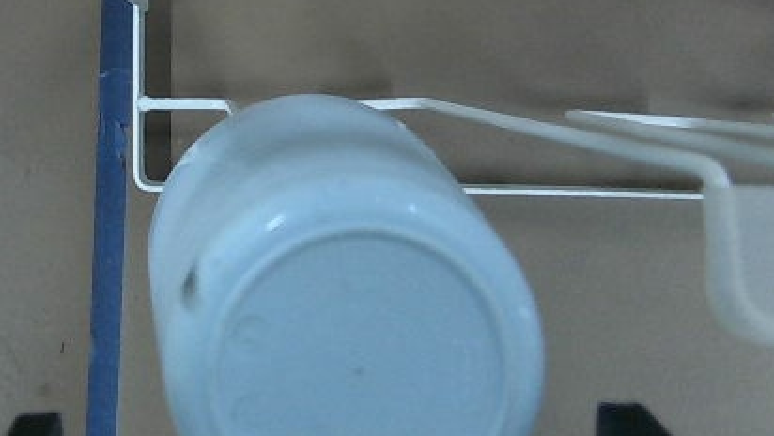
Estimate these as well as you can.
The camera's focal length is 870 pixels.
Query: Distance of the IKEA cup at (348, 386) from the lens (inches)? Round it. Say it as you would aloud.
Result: Five inches
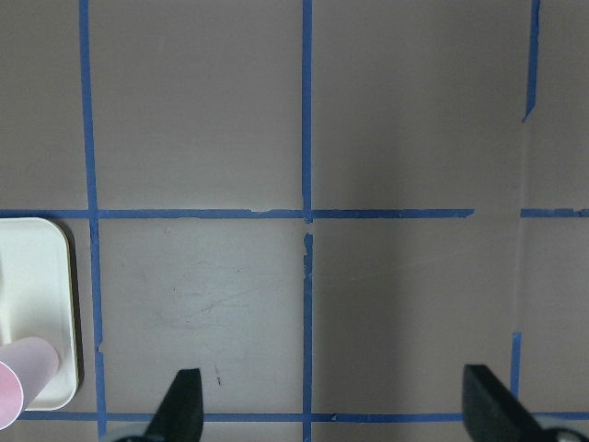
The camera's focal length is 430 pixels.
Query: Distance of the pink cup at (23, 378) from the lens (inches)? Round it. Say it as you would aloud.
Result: Sixteen inches
